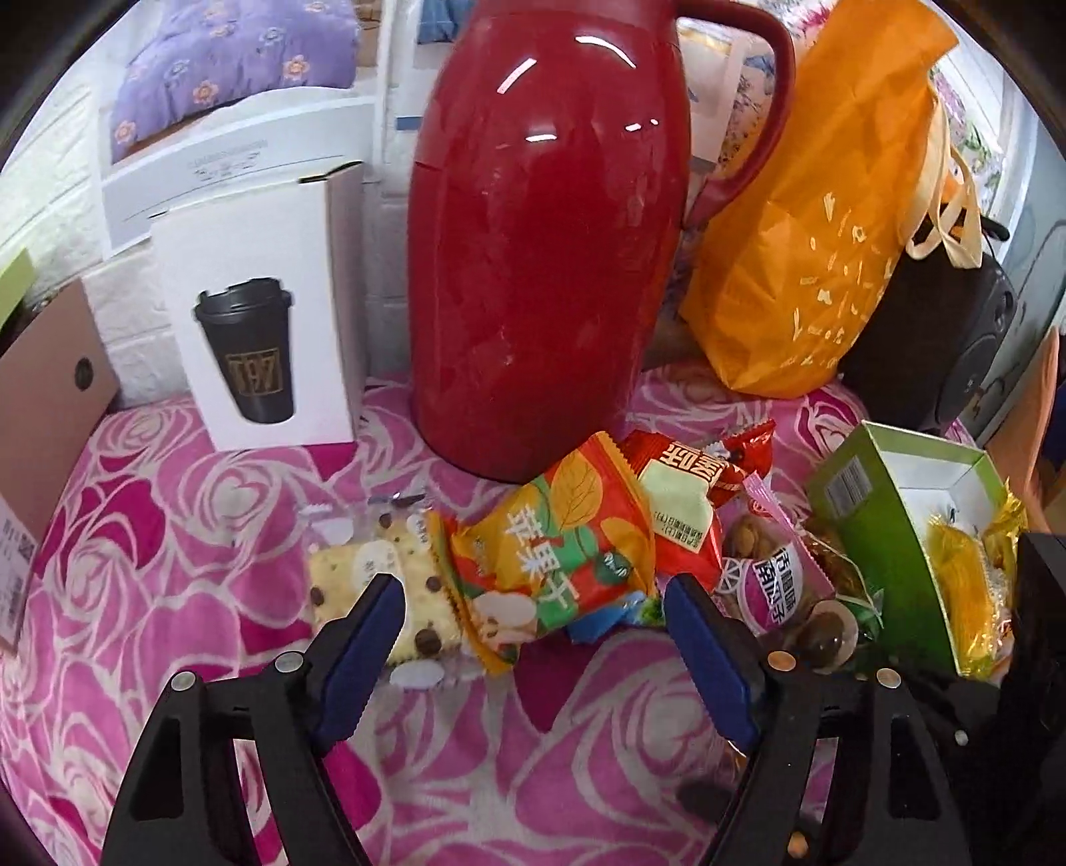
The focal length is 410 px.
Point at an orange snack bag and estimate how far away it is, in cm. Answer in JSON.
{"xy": [571, 542], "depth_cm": 15.3}
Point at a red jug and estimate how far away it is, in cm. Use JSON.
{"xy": [549, 182], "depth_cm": 12.6}
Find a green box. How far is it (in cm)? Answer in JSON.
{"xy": [879, 488], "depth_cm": 17.2}
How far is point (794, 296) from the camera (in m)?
0.19
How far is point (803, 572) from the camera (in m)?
0.17
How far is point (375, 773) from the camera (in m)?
0.11
